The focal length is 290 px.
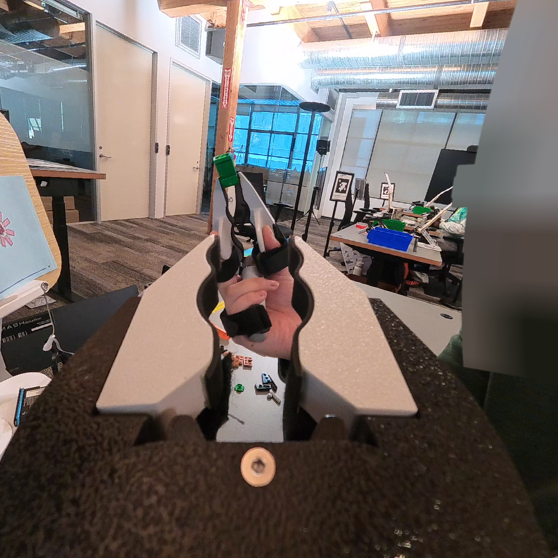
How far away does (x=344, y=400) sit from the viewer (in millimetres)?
67

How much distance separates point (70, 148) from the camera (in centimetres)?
328.5

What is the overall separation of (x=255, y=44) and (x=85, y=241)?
3.963 m

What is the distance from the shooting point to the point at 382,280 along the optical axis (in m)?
2.544

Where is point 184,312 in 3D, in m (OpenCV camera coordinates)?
(-0.029, 0.010, 0.086)

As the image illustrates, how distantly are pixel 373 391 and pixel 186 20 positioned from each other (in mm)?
5782

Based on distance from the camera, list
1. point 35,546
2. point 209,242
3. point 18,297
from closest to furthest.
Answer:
point 35,546
point 209,242
point 18,297

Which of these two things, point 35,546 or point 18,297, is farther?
point 18,297

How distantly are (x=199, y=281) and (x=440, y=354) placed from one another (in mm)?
372

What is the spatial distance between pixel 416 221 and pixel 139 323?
411.6 cm

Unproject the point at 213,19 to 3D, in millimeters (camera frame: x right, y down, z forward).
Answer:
(-1068, -4202, 4394)

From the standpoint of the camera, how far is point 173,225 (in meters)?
4.428

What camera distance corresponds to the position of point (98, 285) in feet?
6.943

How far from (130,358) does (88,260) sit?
3042 millimetres

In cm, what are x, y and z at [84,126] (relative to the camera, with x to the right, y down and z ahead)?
(-245.5, -192.3, 333.8)

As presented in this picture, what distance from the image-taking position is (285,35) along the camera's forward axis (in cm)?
440.6

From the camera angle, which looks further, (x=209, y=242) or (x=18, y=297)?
(x=18, y=297)

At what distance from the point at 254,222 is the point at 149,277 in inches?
94.88

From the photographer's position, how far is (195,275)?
4.00 inches

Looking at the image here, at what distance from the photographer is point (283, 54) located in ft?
14.880

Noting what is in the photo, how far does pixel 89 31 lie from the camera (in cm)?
301.2

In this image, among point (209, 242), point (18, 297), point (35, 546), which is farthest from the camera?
point (18, 297)
